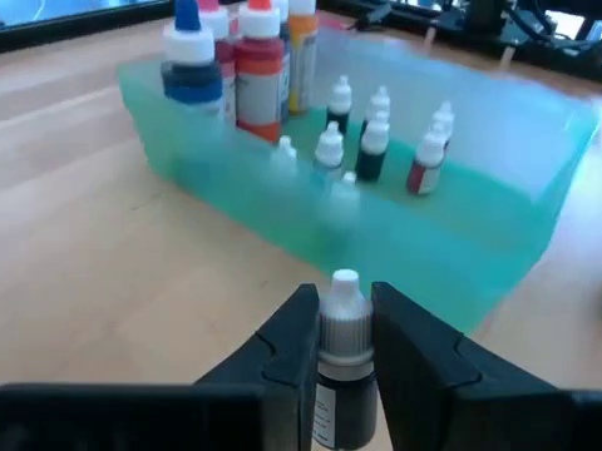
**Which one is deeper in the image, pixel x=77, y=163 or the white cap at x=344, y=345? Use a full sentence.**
Comparing the white cap at x=344, y=345 with pixel x=77, y=163, the object at greater depth is pixel x=77, y=163.

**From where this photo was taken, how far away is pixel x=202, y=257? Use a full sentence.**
Relative to the camera, pixel x=202, y=257 sits at a depth of 0.24 metres.

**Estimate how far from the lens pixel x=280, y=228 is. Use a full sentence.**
The camera is separated from pixel x=280, y=228 by 0.25 metres.

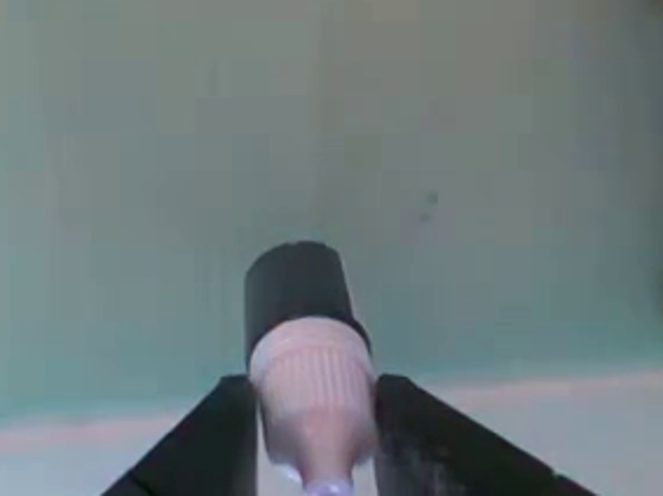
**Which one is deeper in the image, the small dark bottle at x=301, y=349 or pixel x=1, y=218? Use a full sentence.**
Comparing pixel x=1, y=218 with the small dark bottle at x=301, y=349, the object at greater depth is pixel x=1, y=218.

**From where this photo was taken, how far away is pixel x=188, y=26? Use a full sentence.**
Relative to the camera, pixel x=188, y=26 sits at a depth of 0.13 metres.

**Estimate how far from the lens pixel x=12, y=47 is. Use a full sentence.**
The camera is separated from pixel x=12, y=47 by 0.12 metres.

